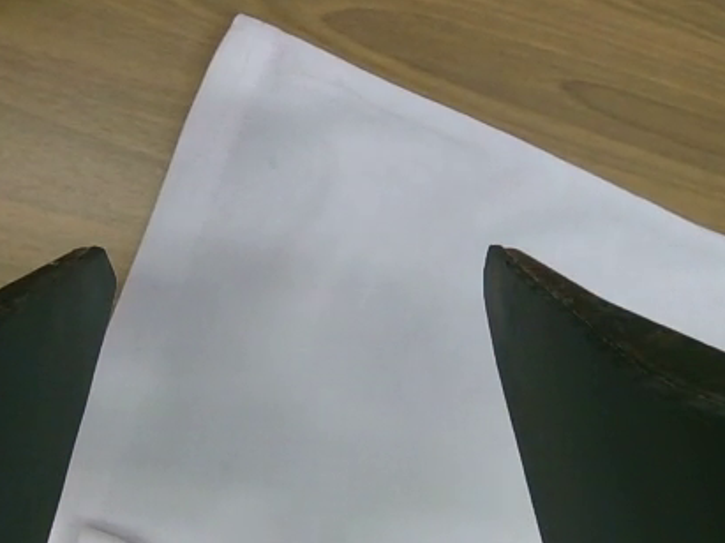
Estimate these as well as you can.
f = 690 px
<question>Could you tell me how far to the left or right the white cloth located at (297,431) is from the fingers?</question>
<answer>0.003 m to the left.</answer>
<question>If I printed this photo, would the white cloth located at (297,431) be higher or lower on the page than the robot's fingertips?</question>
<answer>In the photo, the white cloth located at (297,431) appears lower than the robot's fingertips.</answer>
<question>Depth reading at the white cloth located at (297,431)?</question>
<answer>It's roughly 0.229 m from the lens.</answer>
